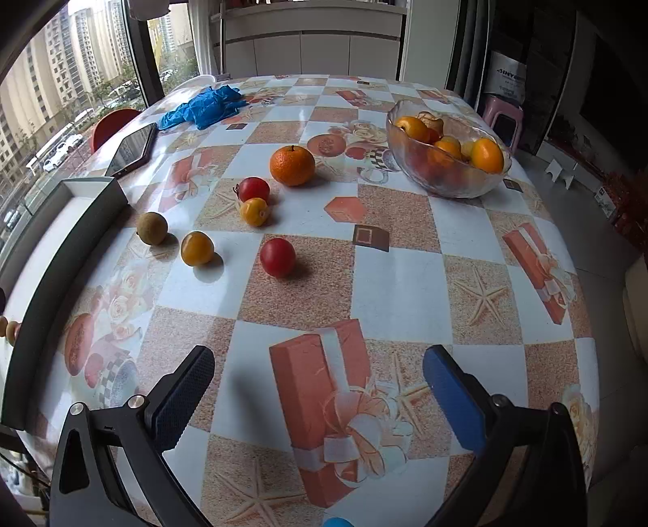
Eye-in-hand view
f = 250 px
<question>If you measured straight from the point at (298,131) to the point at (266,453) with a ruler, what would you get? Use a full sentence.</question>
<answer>The direct distance between the point at (298,131) and the point at (266,453) works out to 30.6 cm.</answer>
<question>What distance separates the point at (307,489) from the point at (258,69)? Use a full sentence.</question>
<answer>Between the point at (307,489) and the point at (258,69), the distance is 178.4 cm.</answer>
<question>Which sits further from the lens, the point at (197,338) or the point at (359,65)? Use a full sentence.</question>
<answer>Comparing the point at (197,338) and the point at (359,65), the more distant object is the point at (359,65).</answer>
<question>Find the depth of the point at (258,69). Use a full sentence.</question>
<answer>Relative to the camera, the point at (258,69) sits at a depth of 112.6 cm.</answer>
